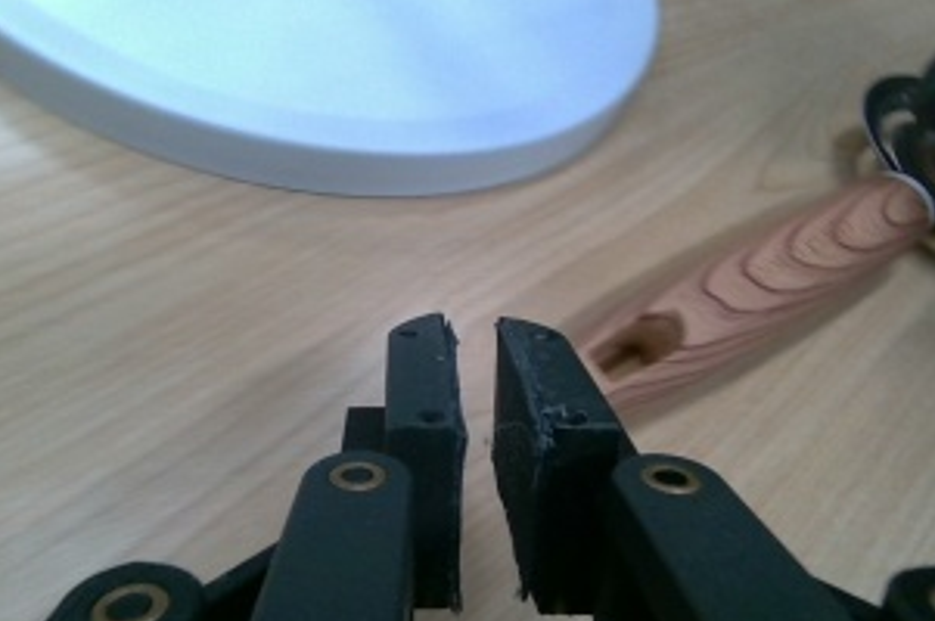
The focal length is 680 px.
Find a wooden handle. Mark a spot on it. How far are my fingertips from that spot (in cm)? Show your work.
Where the fingertips would meet: pixel (464, 375), depth: about 11.2 cm
Wooden handle: pixel (790, 271), depth: about 14.1 cm
Ahead = object depth - fingertip depth = 14.1 - 11.2 = 2.9 cm
Right of the fingertips: about 7.1 cm
Down from the fingertips: about -2.1 cm
Distance = sqrt(ahead^2 + right^2 + down^2) = sqrt(2.9^2 + 7.1^2 + (-2.1)^2) = 8.0 cm
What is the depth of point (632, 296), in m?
0.151
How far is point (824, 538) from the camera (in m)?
0.132
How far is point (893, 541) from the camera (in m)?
0.135
